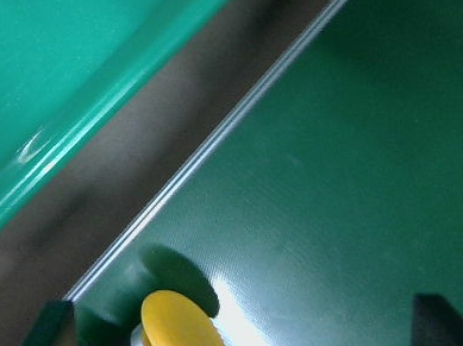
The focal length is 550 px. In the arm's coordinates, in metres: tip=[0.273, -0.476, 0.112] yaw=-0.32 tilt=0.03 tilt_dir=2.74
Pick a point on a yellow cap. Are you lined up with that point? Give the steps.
Yellow cap: at (187, 345)
Spot straight below the gripper: (234, 249)
Error right in the image ≈ -0.018 m
Error up in the image ≈ -0.032 m
Image right, in the arm's axes = (cos(yaw), sin(yaw)) = (cos(-0.32), sin(-0.32)) = (0.949, -0.315)
Image up, in the arm's axes = (-sin(yaw), cos(yaw)) = (0.315, 0.949)
Move = error right × image right + error up × image up = -0.018 × (0.949, -0.315) + (-0.032) × (0.315, 0.949) = (-0.027, -0.025) m
Target = tip + move = (0.273, -0.476) + (-0.027, -0.025) = (0.246, -0.501) m
Distance to move = √((-0.027)² + (-0.025)²) = 0.037 m
Lined up (within 0.02 m)? 0.037 ≥ 0.02, so no
